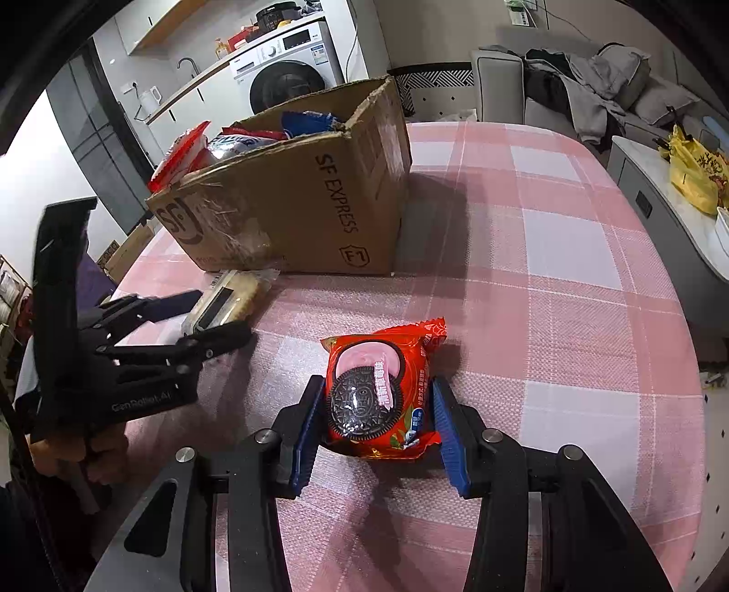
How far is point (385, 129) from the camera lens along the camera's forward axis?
0.18m

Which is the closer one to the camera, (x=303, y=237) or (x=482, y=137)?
(x=303, y=237)

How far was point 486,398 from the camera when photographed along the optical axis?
13.9cm

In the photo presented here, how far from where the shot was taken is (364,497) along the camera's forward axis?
0.394 ft

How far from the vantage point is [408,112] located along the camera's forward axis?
1798 millimetres

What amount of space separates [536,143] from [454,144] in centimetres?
13.0

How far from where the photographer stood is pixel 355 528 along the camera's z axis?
4.36 inches

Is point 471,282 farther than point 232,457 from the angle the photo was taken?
Yes

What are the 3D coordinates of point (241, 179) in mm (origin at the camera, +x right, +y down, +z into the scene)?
(-89, -88, 150)

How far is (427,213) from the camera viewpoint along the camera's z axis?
0.24m

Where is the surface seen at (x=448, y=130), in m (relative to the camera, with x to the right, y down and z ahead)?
(0.112, -0.297, 0.370)

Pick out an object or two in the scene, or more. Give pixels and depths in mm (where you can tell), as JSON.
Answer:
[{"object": "yellow bag", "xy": [693, 173]}, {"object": "yellow packet", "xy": [237, 292], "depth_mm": 210}, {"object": "box", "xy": [310, 205], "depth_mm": 161}, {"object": "washing machine", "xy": [292, 68]}, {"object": "red Oreo packet", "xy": [383, 364], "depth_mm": 105}]

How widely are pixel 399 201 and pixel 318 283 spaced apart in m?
0.10

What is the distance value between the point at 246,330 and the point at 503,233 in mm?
216

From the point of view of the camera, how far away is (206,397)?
0.17 metres

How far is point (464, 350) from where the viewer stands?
0.16 metres

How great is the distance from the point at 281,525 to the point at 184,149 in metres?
0.28

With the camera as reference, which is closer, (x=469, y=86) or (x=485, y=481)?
(x=485, y=481)
